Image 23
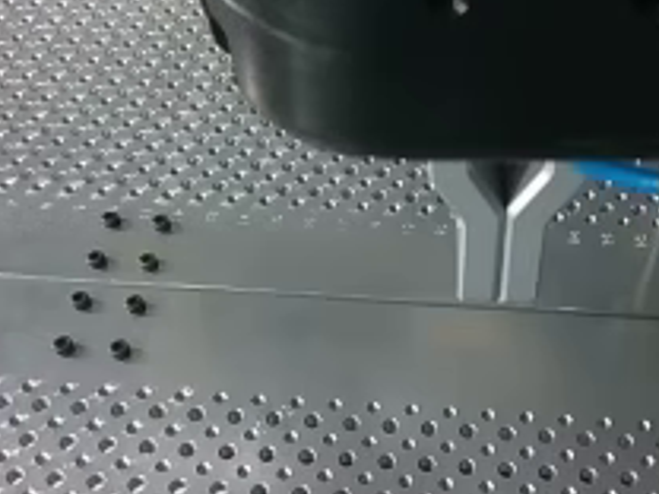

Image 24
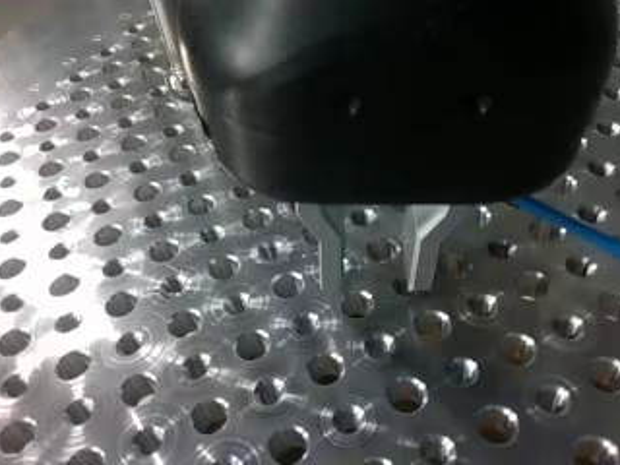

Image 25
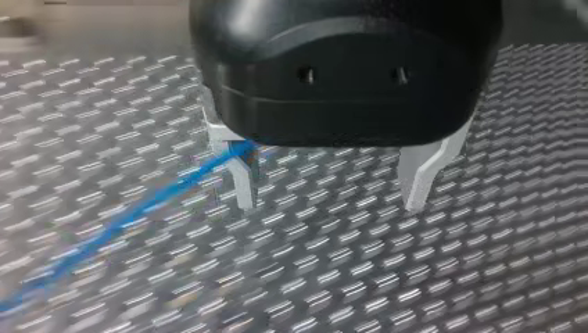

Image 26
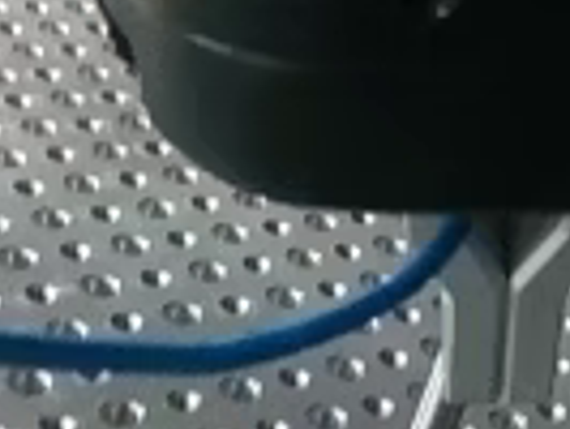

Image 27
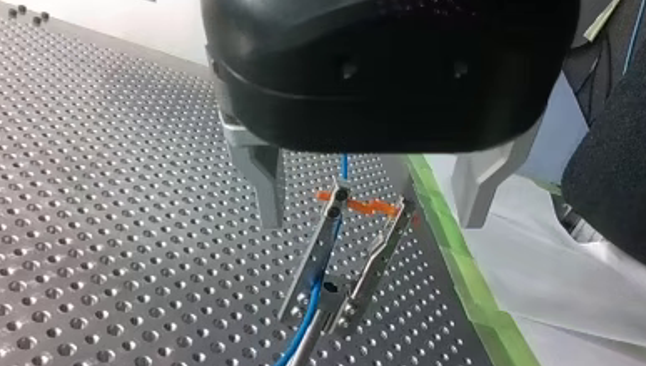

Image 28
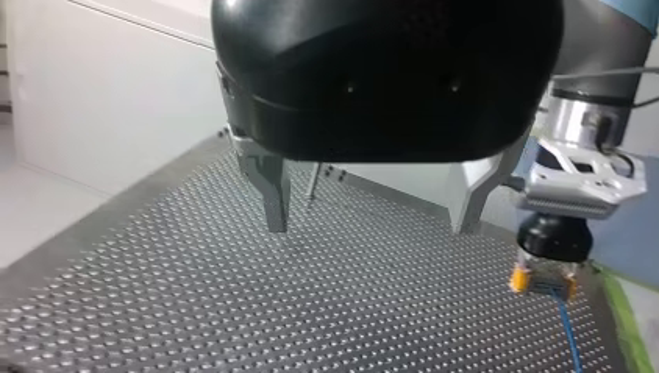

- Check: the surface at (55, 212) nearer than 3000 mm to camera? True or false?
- True
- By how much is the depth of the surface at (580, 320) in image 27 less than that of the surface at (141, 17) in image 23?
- 207 mm
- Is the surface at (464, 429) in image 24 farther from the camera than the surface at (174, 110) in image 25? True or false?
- False
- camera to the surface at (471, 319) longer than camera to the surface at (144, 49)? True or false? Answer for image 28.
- False
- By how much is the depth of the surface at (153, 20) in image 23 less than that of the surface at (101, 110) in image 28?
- 1073 mm
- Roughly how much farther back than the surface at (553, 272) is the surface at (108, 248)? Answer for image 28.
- 115 mm
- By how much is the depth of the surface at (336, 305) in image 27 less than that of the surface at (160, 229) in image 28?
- 489 mm
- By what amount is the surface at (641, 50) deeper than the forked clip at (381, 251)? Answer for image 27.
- 636 mm
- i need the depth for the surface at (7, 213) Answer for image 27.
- 353 mm
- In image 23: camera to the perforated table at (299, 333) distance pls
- 534 mm
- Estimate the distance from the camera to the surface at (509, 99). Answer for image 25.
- 359 mm
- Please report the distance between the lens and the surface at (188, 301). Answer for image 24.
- 160 mm
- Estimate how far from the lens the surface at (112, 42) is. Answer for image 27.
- 725 mm
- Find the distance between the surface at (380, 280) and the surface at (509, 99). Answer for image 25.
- 227 mm
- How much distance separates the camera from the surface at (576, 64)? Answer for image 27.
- 1259 mm
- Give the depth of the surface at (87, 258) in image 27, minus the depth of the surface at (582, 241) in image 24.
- 186 mm
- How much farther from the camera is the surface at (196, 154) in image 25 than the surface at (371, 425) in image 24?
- 121 mm
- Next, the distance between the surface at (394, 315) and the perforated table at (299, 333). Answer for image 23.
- 54 mm
